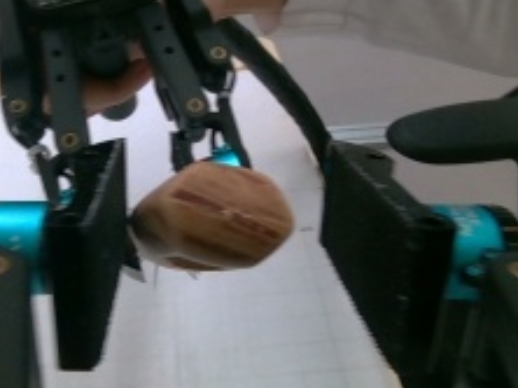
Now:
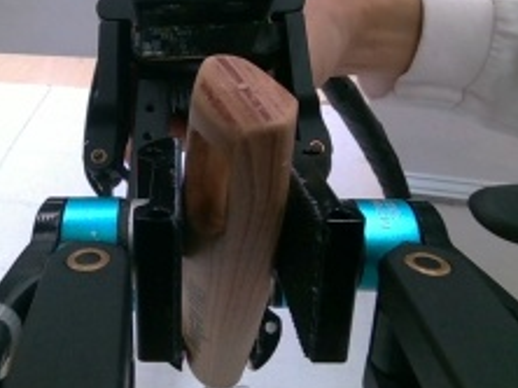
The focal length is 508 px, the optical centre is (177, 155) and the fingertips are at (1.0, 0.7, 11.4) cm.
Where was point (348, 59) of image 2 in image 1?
out of view
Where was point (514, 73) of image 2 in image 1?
out of view
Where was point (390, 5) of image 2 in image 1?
out of view
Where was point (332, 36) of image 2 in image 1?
out of view
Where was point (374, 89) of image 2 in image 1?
[265, 25]
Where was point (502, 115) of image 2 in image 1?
[383, 30]
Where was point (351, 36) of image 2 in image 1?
out of view
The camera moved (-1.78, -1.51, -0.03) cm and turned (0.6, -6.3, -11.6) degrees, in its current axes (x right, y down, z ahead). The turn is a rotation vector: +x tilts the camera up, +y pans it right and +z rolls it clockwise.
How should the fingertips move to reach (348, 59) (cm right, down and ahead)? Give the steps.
Match in image 1: out of view, so can't triangulate
Depth ≈ 27.6 cm
Right of the camera = (x - centre x) * depth / focal length = (348 - 177) * 27.6 / 508 = 9.3 cm
Down from the camera = (y - centre y) * depth / focal length = (59 - 155) * 27.6 / 508 = -5.2 cm
From the fingertips = (right, down, depth) - fingertips = (9.3, -5.2, 27.6) - (1.0, 0.7, 11.4) = (8.3, -5.9, 16.2) cm
If I closed now, would that point be between the fingertips? no
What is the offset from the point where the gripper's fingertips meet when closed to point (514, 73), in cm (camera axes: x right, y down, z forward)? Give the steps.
Match in image 1: out of view, so can't triangulate
Depth ≈ 27.1 cm
Right of the camera = (x - centre x) * depth / focal length = (514 - 177) * 27.1 / 508 = 18.0 cm
Down from the camera = (y - centre y) * depth / focal length = (73 - 155) * 27.1 / 508 = -4.4 cm
From the fingertips = (right, down, depth) - fingertips = (18.0, -4.4, 27.1) - (1.0, 0.7, 11.4) = (17.0, -5.1, 15.7) cm
If I closed now, would that point be between the fingertips? no
